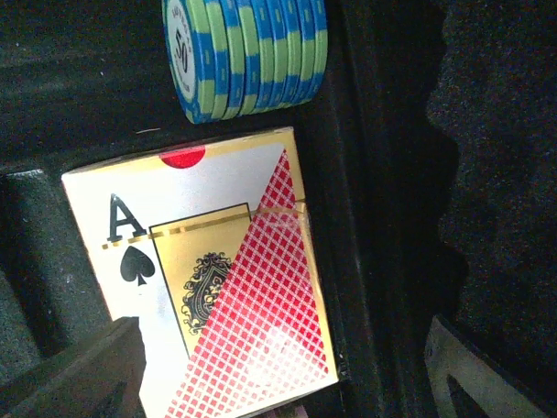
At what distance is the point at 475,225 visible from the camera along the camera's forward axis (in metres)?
0.089

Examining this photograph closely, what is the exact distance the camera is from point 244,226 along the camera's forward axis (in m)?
0.109

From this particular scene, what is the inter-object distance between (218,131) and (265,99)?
0.065 feet

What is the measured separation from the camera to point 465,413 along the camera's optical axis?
0.078m

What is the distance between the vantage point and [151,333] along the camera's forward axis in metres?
0.109

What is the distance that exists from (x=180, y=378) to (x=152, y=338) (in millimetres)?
17

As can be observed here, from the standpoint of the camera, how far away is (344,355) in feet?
0.419

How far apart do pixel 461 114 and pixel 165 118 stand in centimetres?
8.2

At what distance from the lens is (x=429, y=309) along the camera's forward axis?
109 millimetres

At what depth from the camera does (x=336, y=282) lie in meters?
0.118

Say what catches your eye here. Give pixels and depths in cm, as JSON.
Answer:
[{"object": "poker chips", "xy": [246, 49], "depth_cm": 8.4}, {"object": "card pack", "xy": [219, 283], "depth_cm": 11.0}]

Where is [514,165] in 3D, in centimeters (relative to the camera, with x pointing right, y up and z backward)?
(4.8, 0.9, -7.2)

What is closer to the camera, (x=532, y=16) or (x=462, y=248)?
(x=532, y=16)

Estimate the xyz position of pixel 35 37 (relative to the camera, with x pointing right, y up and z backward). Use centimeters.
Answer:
(-7.1, 5.0, -10.4)

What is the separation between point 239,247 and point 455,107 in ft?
0.229

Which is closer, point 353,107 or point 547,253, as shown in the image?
point 547,253

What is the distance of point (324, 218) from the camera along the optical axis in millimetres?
112

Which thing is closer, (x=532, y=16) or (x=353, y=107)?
(x=532, y=16)
